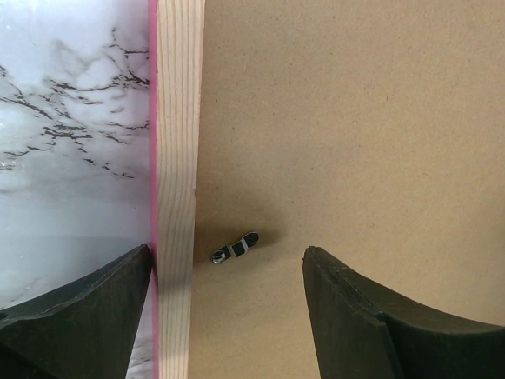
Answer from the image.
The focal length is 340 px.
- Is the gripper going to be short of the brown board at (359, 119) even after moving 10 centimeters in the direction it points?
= No.
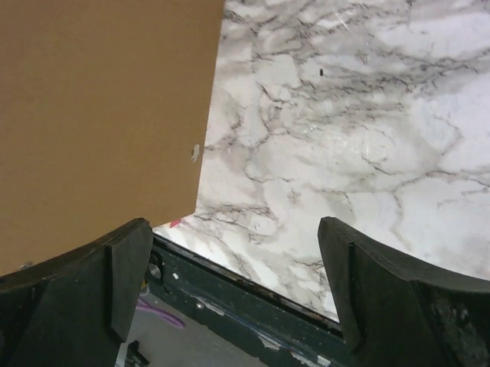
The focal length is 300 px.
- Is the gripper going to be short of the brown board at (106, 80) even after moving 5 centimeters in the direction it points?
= Yes.
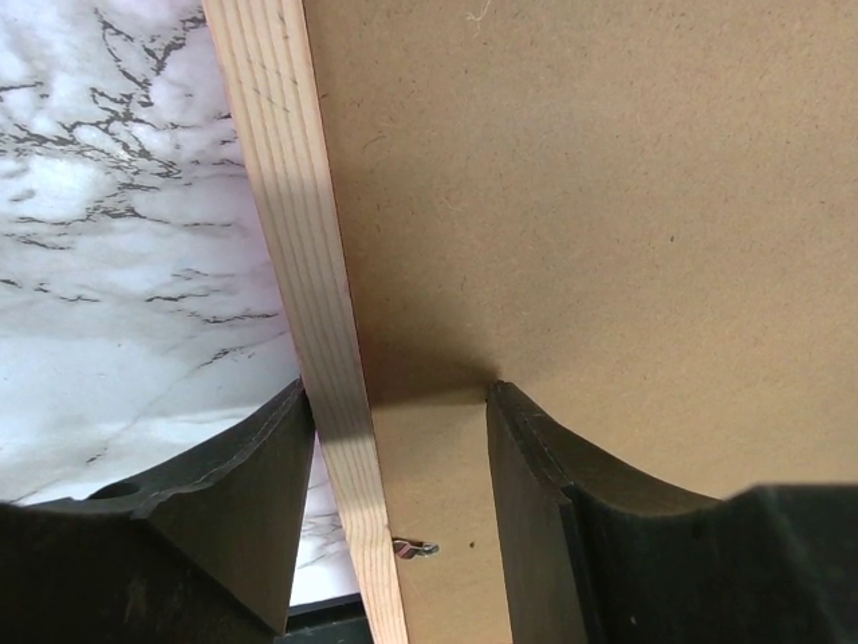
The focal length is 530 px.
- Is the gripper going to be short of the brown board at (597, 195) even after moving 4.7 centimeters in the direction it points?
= No.
